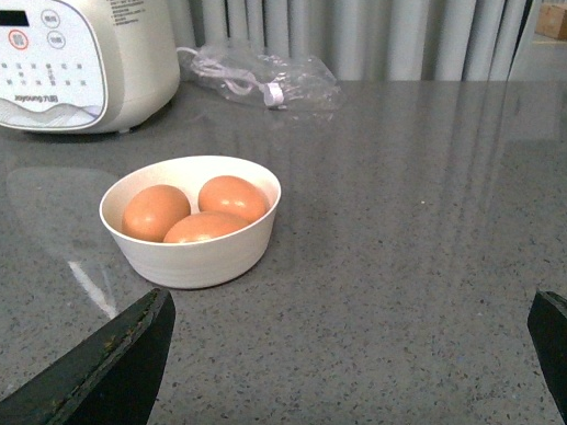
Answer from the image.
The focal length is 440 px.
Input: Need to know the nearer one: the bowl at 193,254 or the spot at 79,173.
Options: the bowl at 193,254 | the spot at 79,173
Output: the bowl at 193,254
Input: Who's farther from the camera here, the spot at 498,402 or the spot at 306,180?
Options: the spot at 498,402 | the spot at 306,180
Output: the spot at 306,180
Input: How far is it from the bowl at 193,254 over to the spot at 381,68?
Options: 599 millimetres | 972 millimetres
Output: 599 millimetres
